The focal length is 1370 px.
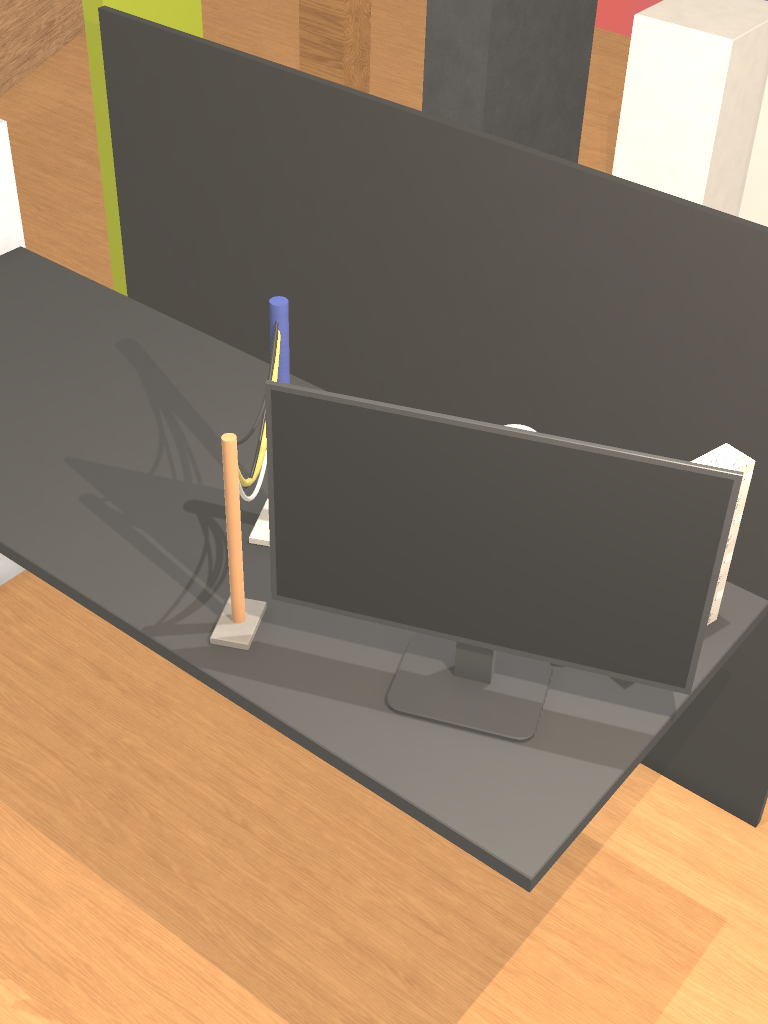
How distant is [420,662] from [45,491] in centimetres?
75.1

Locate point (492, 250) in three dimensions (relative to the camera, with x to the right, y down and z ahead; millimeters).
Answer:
(205, -494, 2577)

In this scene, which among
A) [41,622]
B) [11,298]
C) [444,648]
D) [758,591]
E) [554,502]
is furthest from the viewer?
[41,622]

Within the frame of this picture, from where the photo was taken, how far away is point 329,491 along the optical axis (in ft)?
6.068

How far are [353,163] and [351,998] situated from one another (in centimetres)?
160.3

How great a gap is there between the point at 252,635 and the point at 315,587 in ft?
0.513

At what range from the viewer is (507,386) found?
2.723m

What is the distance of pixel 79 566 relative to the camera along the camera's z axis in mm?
2188

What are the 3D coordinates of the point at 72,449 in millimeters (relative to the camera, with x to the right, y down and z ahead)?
(-555, -111, 2433)

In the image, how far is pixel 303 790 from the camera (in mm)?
2935

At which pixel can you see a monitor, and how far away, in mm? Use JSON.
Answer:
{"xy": [492, 551], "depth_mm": 1828}

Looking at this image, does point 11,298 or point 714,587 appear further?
point 11,298

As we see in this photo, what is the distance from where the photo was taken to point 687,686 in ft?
6.138

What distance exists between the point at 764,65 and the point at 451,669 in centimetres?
328.5

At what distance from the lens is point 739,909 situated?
2.729 metres

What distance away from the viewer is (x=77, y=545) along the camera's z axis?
2.228 meters

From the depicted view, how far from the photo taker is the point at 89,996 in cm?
254.1
